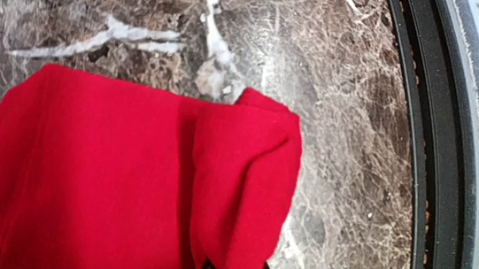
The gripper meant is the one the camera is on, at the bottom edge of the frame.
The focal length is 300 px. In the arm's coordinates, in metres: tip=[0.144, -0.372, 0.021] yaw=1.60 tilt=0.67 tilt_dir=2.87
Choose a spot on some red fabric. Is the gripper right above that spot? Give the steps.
Red fabric: pixel (110, 185)
Spot straight below the gripper: (234, 266)
Error right in the picture ≈ -0.040 m
Error up in the picture ≈ 0.026 m
Picture right, in the arm's axes = (cos(yaw), sin(yaw)) = (cos(1.60), sin(1.60)) = (-0.029, 1.000)
Picture up, in the arm's axes = (-sin(yaw), cos(yaw)) = (-1.000, -0.029)
Move = error right × picture right + error up × picture up = -0.040 × (-0.029, 1.000) + 0.026 × (-1.000, -0.029) = (-0.025, -0.041) m
Goal = tip + move = (0.144, -0.372) + (-0.025, -0.041) = (0.119, -0.413) m
Distance to move = √((-0.025)² + (-0.041)²) = 0.048 m
Lined up (within 0.02 m)? 0.048 ≥ 0.02, so no
